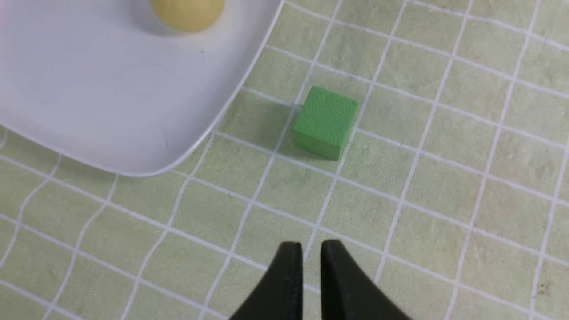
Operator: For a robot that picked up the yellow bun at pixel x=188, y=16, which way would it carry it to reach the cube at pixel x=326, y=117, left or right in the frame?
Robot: Right
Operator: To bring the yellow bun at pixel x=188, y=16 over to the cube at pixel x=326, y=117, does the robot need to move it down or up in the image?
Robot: Down
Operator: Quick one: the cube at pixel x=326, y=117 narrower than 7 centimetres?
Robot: Yes
